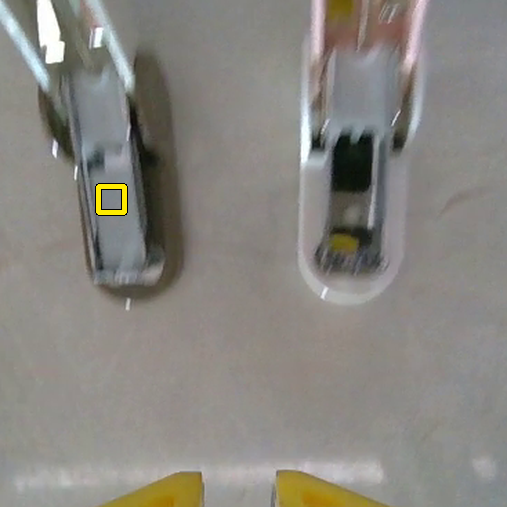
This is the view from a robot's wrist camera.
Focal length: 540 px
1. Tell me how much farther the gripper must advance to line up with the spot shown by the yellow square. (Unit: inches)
2.8 inches.
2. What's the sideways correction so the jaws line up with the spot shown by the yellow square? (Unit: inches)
Looks like 1.3 inches left.
